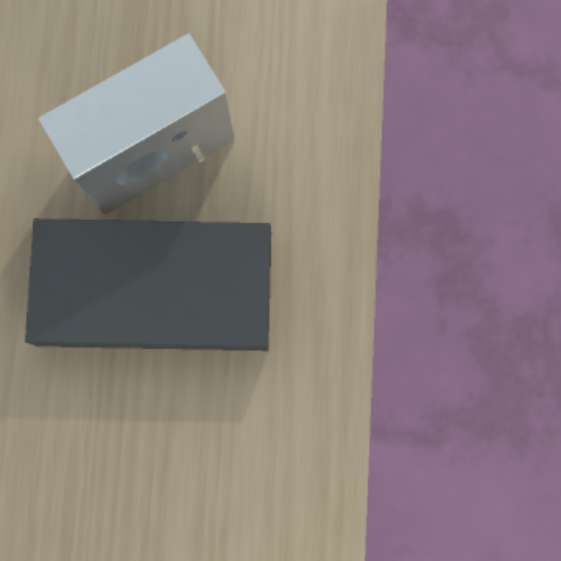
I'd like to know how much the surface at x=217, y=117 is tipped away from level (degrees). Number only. 90
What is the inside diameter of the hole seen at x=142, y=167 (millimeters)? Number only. 36
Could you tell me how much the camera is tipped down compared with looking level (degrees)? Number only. 80
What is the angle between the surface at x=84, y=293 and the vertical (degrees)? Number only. 90
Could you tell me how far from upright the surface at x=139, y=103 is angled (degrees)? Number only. 90
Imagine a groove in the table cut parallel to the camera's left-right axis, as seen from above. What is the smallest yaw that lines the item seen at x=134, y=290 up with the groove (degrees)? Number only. 1
